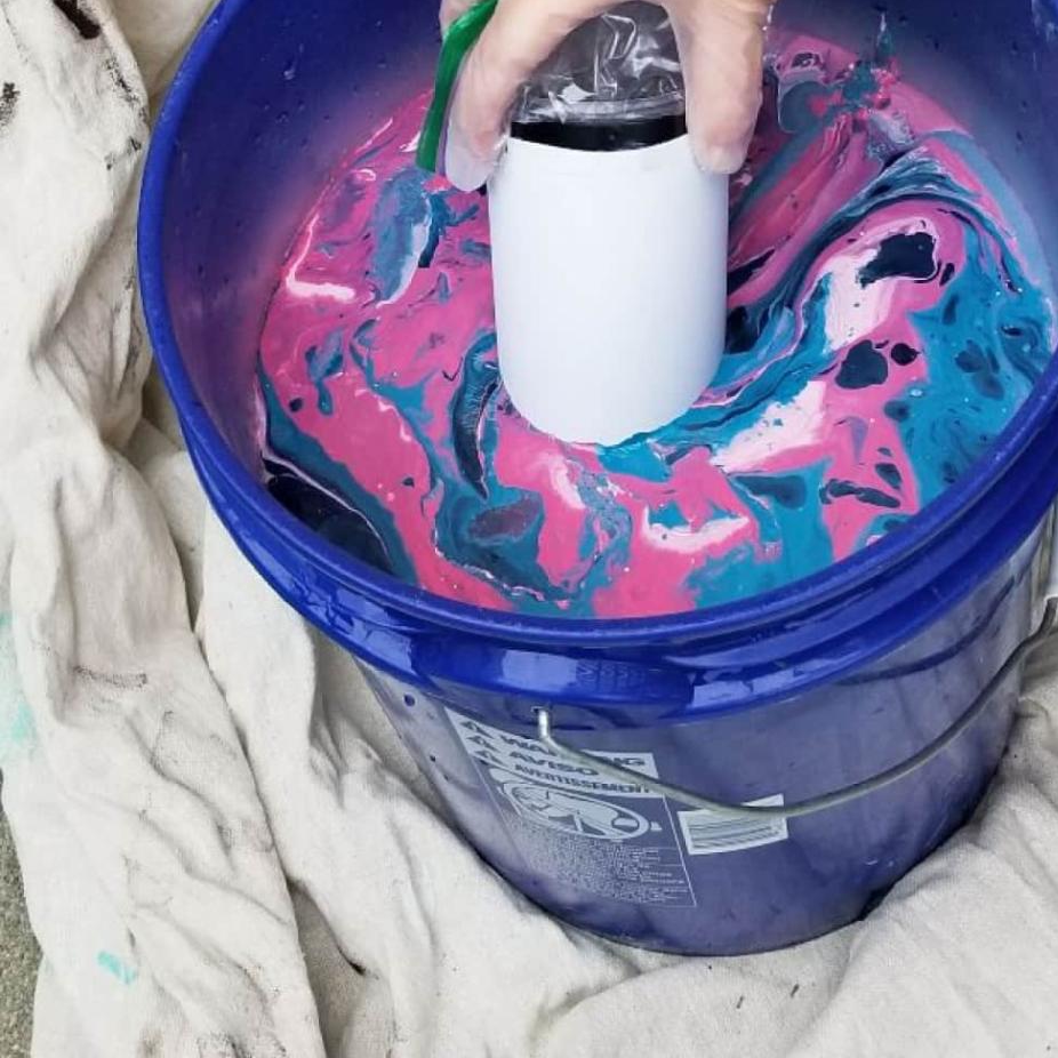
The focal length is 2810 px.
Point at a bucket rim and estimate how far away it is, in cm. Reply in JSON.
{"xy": [658, 624], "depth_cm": 81.1}
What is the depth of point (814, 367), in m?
0.985
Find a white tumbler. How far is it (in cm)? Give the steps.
Pixel: (606, 278)
Edges: (606, 130), (609, 442)
Span in the image = √((609 - 606)² + (442 - 130)²) = 312 px
Real span ≈ 10.3 cm
Depth = focal length · real span / span in the image = 2810 · 10.3 / 312 = 92.8 cm
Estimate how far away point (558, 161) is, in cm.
89.6
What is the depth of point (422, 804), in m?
1.079
